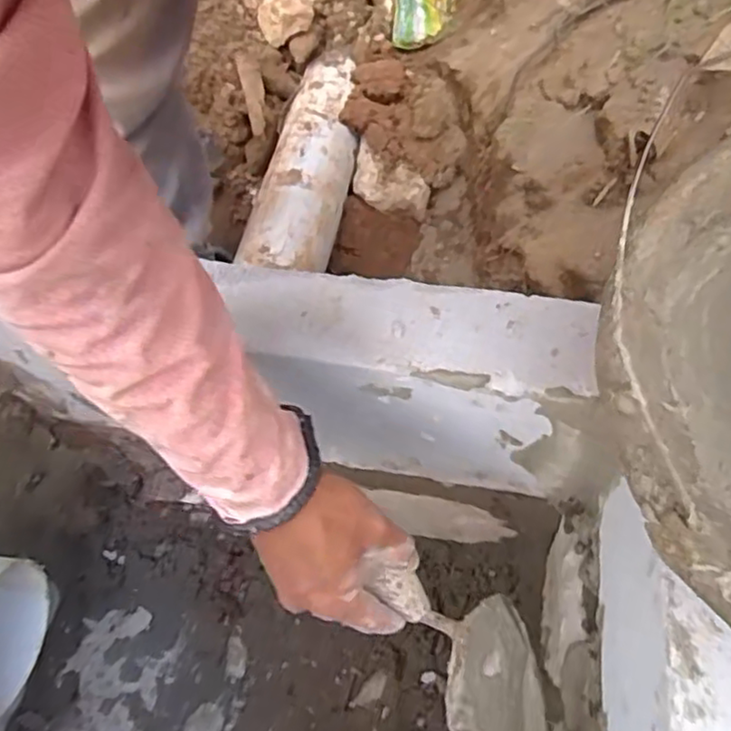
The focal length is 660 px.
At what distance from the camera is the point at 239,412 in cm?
33.8

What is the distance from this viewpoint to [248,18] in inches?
38.33

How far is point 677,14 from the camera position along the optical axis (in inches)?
25.20

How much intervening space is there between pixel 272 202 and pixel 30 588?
0.498 m

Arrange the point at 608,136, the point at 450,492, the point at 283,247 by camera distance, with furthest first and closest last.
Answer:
the point at 283,247 → the point at 608,136 → the point at 450,492

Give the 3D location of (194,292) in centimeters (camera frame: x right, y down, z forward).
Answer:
(-8.1, -3.6, 31.8)

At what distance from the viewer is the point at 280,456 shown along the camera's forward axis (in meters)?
0.358

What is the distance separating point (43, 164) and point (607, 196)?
600mm

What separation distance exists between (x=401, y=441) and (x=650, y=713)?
0.243m

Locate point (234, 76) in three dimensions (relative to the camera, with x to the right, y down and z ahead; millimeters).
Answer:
(-188, -418, 923)

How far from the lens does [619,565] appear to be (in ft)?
1.488

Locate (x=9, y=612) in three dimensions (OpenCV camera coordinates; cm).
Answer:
(-27.5, 18.8, 55.0)

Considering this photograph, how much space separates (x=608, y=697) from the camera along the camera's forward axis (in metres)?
0.445

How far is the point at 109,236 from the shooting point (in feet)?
0.908

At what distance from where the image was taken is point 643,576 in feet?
1.303

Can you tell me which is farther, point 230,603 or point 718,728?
point 230,603

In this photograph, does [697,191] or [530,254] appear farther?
[530,254]

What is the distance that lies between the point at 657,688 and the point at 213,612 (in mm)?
576

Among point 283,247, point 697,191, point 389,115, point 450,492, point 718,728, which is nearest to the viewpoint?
point 697,191

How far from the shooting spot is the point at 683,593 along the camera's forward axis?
0.362 meters

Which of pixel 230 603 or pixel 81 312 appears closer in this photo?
pixel 81 312

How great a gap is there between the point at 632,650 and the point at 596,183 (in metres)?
0.491
